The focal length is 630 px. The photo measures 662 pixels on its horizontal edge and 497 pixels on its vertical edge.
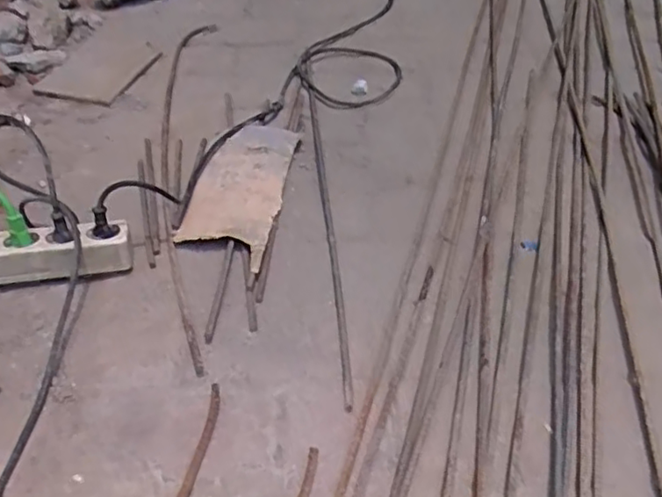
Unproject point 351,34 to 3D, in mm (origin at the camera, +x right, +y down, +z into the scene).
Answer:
(37, -388, 1147)

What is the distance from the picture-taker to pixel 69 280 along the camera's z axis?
0.72 m

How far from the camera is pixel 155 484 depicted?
562mm

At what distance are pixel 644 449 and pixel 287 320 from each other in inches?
14.44

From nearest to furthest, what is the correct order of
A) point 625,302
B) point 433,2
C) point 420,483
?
point 420,483 → point 625,302 → point 433,2

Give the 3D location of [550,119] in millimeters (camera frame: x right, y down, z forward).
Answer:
(331, -194, 954)

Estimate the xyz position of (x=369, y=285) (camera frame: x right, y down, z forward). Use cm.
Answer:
(4.4, 4.3, 72.3)

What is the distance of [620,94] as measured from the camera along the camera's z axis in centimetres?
99.3

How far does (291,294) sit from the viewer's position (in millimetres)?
717

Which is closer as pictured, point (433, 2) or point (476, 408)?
point (476, 408)

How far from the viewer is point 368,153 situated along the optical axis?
93.3 centimetres

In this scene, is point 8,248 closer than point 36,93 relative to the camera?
Yes

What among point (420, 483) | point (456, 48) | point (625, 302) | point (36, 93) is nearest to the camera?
point (420, 483)

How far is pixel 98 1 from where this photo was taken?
4.170ft

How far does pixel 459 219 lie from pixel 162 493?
470 millimetres

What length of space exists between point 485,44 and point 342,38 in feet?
0.85

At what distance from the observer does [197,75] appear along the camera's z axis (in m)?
1.07

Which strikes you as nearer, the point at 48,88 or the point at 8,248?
the point at 8,248

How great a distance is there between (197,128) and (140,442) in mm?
483

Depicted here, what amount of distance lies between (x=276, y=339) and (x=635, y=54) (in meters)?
0.83

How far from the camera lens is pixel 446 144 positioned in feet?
3.03

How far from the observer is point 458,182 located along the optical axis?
0.86 meters

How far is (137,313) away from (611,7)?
107.1 centimetres
